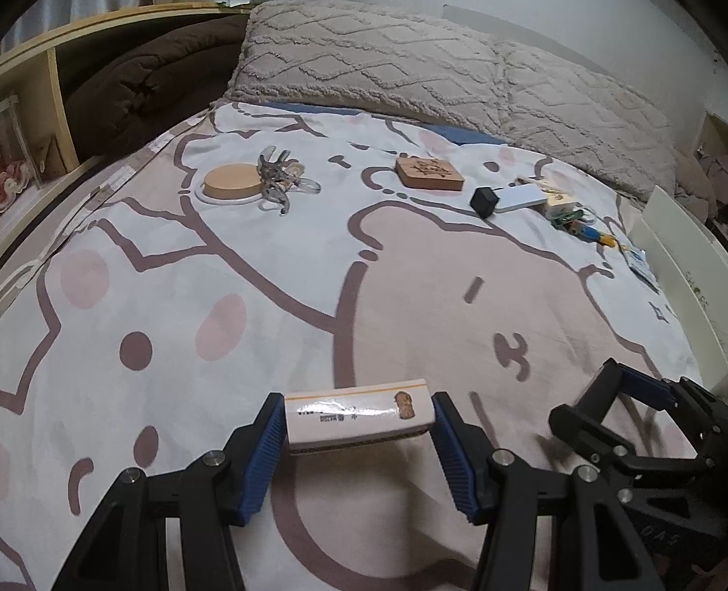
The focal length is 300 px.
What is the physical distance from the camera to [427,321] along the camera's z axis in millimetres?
185

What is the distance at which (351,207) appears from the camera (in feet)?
0.90

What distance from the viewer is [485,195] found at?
29.4 centimetres

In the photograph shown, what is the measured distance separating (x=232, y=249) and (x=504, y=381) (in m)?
0.20

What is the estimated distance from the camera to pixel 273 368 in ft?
0.49

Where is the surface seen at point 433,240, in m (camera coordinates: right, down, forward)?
(0.059, -0.047, 0.251)

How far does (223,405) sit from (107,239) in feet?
0.62

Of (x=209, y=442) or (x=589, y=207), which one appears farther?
(x=589, y=207)

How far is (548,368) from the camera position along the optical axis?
16.9 cm

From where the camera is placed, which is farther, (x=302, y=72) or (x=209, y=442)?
(x=302, y=72)

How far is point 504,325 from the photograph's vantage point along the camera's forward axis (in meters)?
0.19

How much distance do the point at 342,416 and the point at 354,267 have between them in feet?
0.43

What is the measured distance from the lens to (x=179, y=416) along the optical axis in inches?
4.73

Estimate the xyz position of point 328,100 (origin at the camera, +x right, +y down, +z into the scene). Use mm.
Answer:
(-75, -433, 562)

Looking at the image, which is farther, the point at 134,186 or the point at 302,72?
the point at 302,72

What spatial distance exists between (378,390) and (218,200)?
0.24 meters

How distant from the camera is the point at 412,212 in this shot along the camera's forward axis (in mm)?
280

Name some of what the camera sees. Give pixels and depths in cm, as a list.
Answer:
- cartoon bedspread (161, 279): 17.6 cm
- square wooden block (430, 173): 33.5 cm
- round wooden coaster (230, 181): 26.4 cm
- white card case (523, 197): 31.8 cm
- small printed box (358, 414): 9.7 cm
- black cube (484, 200): 29.5 cm
